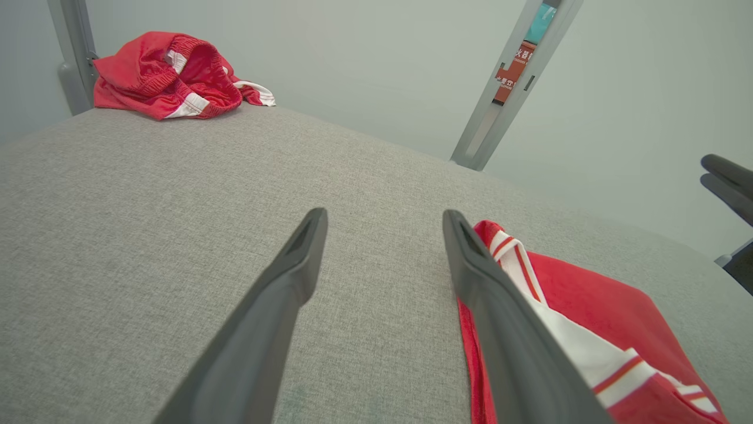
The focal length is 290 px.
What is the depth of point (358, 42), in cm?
63.2
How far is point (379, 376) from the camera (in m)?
0.183
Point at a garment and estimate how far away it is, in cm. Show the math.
Location: (168, 78)
Edges: (184, 34), (184, 116)
Size in pixels = 116 - 34 = 82 px
Actual size: about 10.2 cm
Depth = focal length * actual size / size in pixels = 290 * 10.2 / 82 = 36.1 cm
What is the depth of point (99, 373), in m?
0.148
